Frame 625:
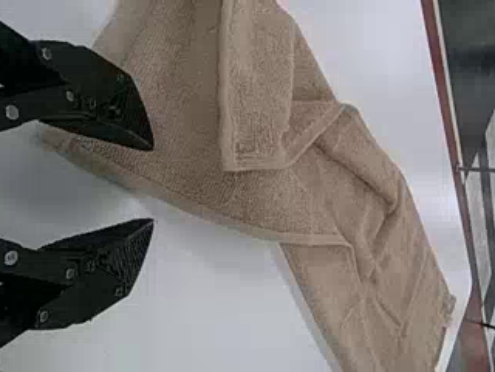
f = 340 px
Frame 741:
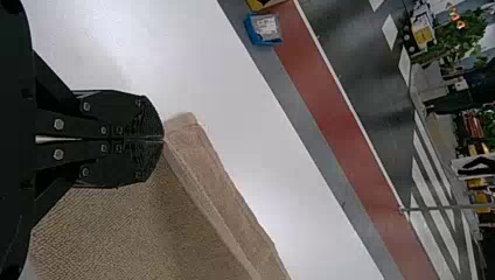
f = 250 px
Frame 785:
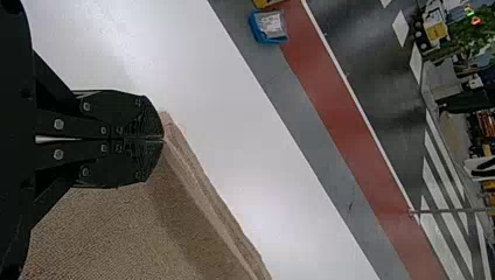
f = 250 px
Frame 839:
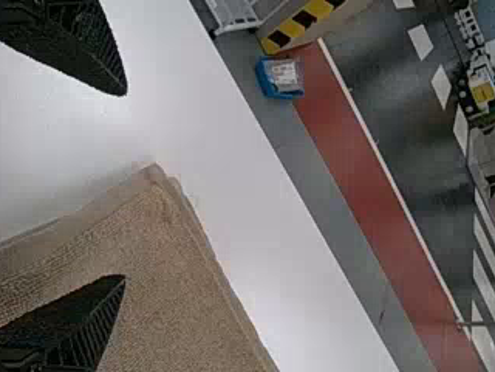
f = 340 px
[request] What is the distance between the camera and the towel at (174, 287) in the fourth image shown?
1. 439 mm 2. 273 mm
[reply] 2. 273 mm
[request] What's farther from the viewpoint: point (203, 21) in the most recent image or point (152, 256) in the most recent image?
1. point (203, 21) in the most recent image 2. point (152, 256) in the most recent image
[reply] 1. point (203, 21) in the most recent image
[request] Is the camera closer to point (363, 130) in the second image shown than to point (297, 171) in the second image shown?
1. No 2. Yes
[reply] 1. No
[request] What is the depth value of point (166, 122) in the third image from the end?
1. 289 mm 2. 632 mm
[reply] 1. 289 mm
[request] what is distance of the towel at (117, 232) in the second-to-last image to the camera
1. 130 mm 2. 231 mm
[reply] 2. 231 mm
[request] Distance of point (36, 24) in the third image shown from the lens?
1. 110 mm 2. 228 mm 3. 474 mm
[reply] 2. 228 mm
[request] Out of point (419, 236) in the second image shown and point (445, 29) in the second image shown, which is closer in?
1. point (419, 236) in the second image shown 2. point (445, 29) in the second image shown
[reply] 1. point (419, 236) in the second image shown
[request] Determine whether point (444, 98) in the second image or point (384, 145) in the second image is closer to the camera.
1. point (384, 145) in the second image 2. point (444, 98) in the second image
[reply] 1. point (384, 145) in the second image
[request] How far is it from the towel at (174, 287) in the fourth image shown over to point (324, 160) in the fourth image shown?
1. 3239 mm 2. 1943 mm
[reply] 2. 1943 mm
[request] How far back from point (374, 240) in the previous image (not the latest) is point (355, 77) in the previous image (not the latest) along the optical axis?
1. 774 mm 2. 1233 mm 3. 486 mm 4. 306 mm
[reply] 1. 774 mm
